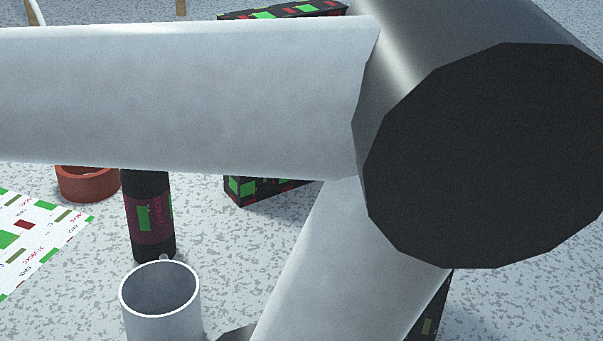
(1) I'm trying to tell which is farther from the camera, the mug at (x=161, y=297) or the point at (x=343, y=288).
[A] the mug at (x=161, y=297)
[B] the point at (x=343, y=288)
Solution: [A] the mug at (x=161, y=297)
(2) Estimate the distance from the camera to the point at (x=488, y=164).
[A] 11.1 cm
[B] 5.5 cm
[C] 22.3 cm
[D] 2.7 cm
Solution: [C] 22.3 cm
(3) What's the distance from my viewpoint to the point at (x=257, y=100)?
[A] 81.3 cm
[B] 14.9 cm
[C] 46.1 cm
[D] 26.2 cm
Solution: [D] 26.2 cm
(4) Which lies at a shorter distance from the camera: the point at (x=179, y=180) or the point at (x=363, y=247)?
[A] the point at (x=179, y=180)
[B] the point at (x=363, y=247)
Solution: [B] the point at (x=363, y=247)
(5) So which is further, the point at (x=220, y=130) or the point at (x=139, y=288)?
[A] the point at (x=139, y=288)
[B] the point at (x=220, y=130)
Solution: [A] the point at (x=139, y=288)
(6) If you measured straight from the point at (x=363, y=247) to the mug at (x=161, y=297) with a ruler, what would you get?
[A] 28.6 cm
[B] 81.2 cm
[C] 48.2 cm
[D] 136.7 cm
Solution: [C] 48.2 cm
